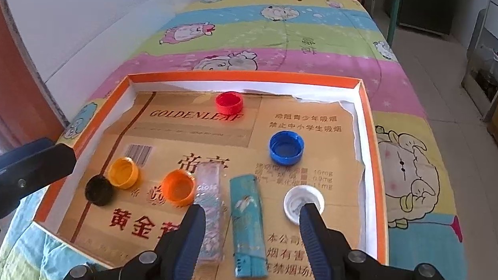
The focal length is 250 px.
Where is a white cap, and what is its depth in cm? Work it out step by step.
Pixel: (304, 194)
Edge pixels: (284, 211), (321, 193)
Span in the image = √((321 − 284)² + (211 − 193)²) = 41 px
True span ≈ 3.1 cm
Distance from the camera = focal length × true span / span in the image = 250 × 3.1 / 41 = 18.9 cm
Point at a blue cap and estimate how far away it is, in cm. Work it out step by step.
Pixel: (286, 145)
Edge pixels: (269, 148), (303, 148)
Span in the image = 303 − 269 = 34 px
True span ≈ 3.0 cm
Distance from the camera = focal length × true span / span in the image = 250 × 3.0 / 34 = 22.1 cm
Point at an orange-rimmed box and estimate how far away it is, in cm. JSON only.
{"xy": [344, 93], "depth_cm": 25.5}
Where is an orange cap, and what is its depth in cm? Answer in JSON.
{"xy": [122, 174], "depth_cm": 21.4}
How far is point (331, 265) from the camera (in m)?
0.07
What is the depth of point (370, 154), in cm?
19.5
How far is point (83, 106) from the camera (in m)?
0.33
